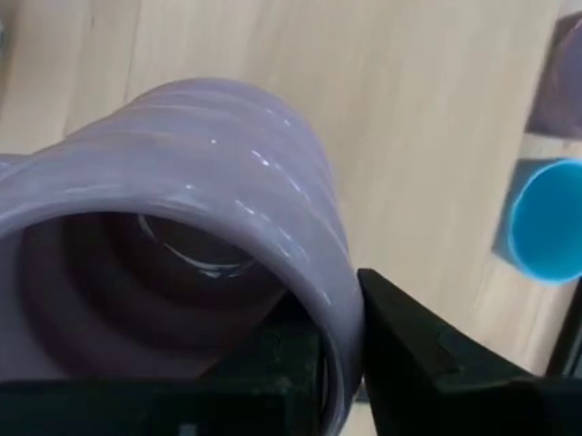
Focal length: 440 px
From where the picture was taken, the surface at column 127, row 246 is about 14.6 centimetres away.
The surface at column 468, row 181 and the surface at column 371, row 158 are 5.4 centimetres apart.
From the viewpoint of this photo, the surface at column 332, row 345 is 8.1 centimetres away.
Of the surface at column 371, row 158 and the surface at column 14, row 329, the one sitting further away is the surface at column 371, row 158.
